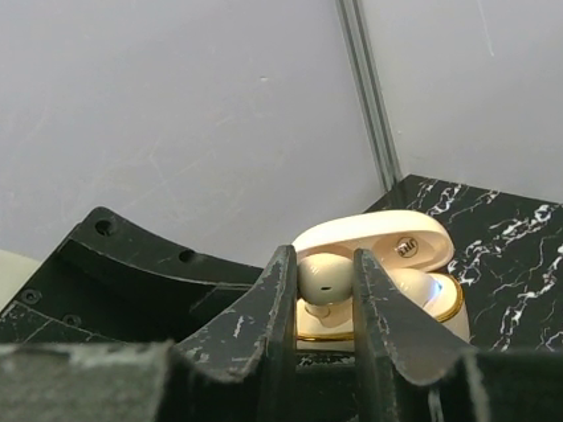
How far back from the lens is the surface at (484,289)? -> That's 64.6 cm.
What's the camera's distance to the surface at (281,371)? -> That's 7.9 cm.
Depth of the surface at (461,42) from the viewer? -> I'd estimate 71.5 cm.
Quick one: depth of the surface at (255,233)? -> Roughly 80.7 cm from the viewpoint.
